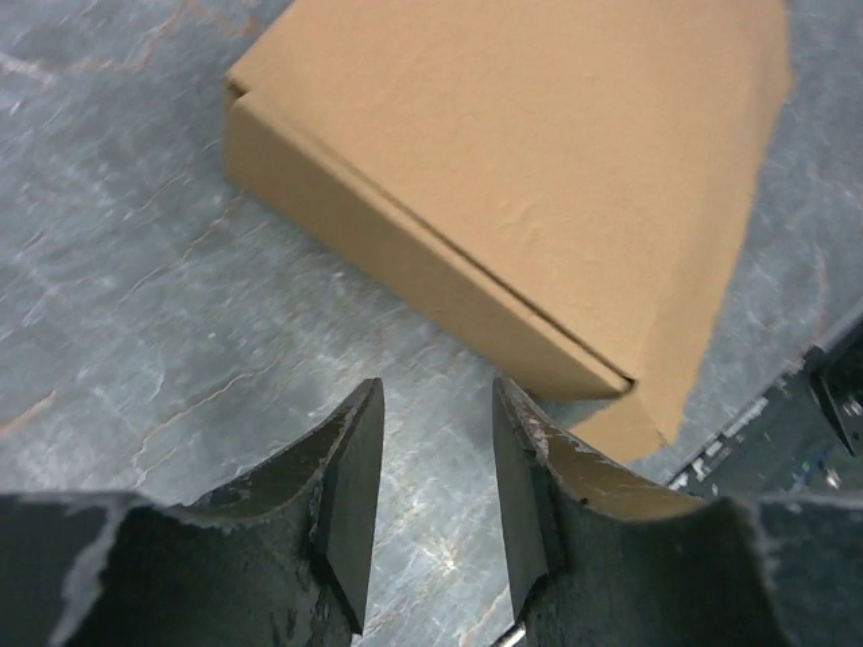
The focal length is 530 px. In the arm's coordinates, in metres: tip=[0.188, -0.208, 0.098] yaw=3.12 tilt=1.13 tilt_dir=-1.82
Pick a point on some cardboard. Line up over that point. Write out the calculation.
Cardboard: pixel (537, 167)
Where the gripper would land: (346, 404)
Offset right in the image: about 0.054 m
Offset up in the image: about 0.088 m
Image right, in the arm's axes = (cos(yaw), sin(yaw)) = (cos(3.12), sin(3.12)) = (-1.000, 0.022)
Image up, in the arm's axes = (-sin(yaw), cos(yaw)) = (-0.022, -1.000)
Move = offset right * image right + offset up * image up = 0.054 * (-1.000, 0.022) + 0.088 * (-0.022, -1.000) = (-0.056, -0.087) m
Target = tip + move = (0.188, -0.208) + (-0.056, -0.087) = (0.132, -0.295) m
Distance to move = sqrt((-0.056)^2 + (-0.087)^2) = 0.103 m
Lined up to begin with (within 0.02 m)? 0.103 >= 0.02, so no
